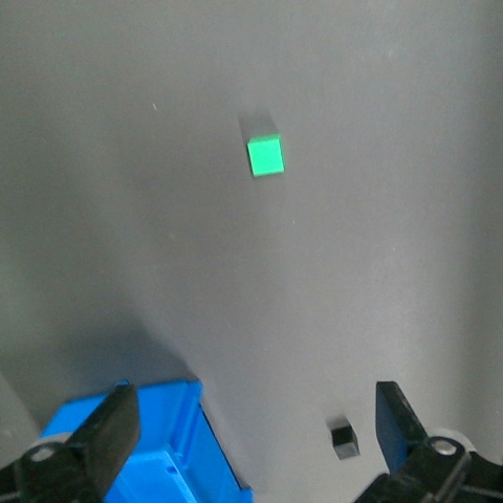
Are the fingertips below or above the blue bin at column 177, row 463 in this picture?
above
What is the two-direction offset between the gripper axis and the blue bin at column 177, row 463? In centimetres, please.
left: 12 cm; down: 23 cm
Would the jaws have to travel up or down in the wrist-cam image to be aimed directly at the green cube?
up
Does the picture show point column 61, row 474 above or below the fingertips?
below
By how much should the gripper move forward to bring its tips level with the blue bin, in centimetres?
32 cm
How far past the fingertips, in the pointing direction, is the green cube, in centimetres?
29 cm
